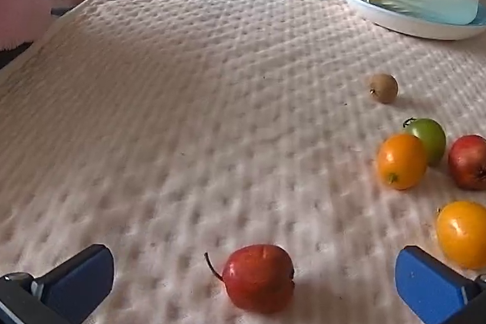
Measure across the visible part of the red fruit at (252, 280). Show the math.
Actual size ≈ 2.9 cm
Opposite edges: (225, 286), (293, 273)
Apparent size = √((293 − 225)² + (286 − 273)²) = 69 px
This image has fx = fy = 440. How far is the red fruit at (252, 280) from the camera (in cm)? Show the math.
Distance from the camera = focal length × actual size / apparent size = 440 × 2.9 / 69 = 18.5 cm
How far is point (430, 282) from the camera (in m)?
0.119
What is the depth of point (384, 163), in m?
0.247
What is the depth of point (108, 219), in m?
0.220
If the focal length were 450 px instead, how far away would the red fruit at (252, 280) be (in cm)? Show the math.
Distance from the camera = focal length × actual size / apparent size = 450 × 2.9 / 69 = 18.9 cm
